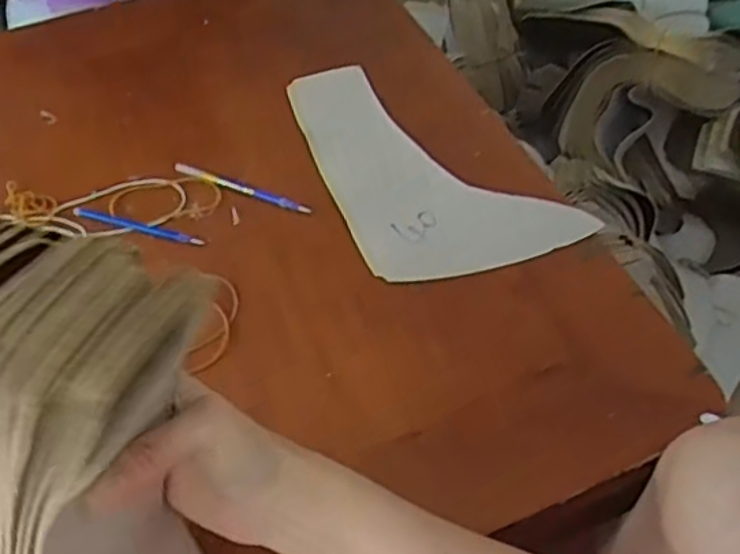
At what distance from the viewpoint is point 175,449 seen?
30.6cm

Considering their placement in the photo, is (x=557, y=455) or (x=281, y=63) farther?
(x=281, y=63)

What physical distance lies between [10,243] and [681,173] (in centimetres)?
91.1

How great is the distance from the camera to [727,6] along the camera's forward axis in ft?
3.826

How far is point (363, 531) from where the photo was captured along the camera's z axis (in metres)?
0.342

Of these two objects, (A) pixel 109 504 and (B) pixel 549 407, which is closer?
(A) pixel 109 504

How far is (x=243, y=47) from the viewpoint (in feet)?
2.327

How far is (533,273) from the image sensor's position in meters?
0.555

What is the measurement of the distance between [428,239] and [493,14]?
0.661 meters

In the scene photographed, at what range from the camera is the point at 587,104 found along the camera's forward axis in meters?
0.979

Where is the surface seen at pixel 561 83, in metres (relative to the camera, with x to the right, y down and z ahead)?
(0.255, -0.257, 1.026)

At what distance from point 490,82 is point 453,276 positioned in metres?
0.639

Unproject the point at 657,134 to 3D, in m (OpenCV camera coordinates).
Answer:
(0.372, -0.185, 1.000)

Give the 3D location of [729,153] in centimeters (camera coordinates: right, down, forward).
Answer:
(44.8, -15.4, 96.2)

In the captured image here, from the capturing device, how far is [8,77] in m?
0.712

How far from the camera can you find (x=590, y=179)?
36.93 inches

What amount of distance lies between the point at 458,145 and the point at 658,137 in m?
0.473

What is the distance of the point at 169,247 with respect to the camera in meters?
0.583

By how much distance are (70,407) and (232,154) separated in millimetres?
433

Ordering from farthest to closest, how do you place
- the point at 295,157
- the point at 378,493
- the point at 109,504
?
the point at 295,157 > the point at 378,493 > the point at 109,504

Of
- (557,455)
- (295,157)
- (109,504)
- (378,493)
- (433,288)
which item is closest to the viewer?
(109,504)

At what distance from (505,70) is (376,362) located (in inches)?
28.57
